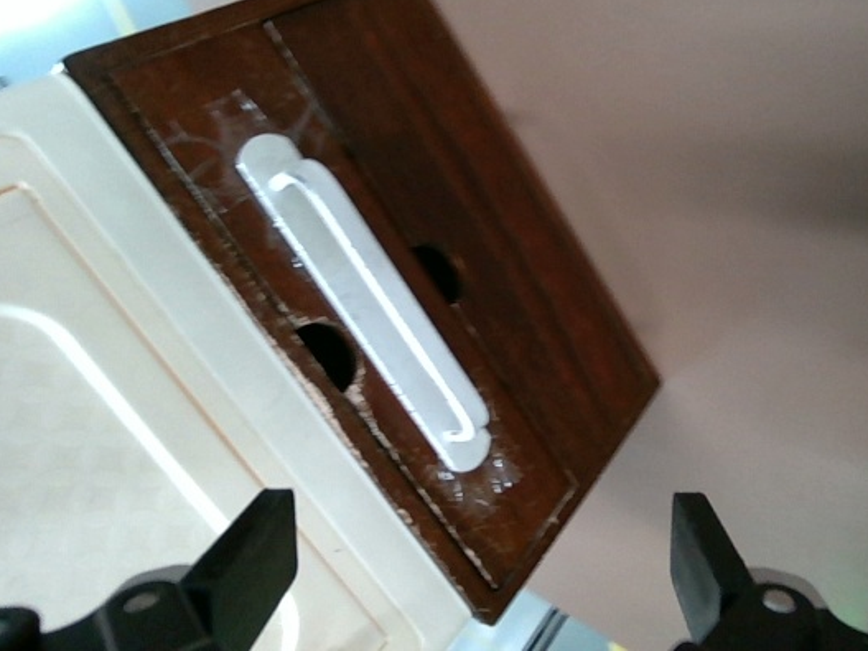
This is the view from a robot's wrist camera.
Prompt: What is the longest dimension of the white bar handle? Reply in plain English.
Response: Along its longest axis, the white bar handle measures 211 mm.

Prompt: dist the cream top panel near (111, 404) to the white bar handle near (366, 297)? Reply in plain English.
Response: A straight line from the cream top panel to the white bar handle would be 119 mm long.

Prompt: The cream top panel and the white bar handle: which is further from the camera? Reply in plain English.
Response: In this photo, of the cream top panel and the white bar handle, the more distant one is the white bar handle.

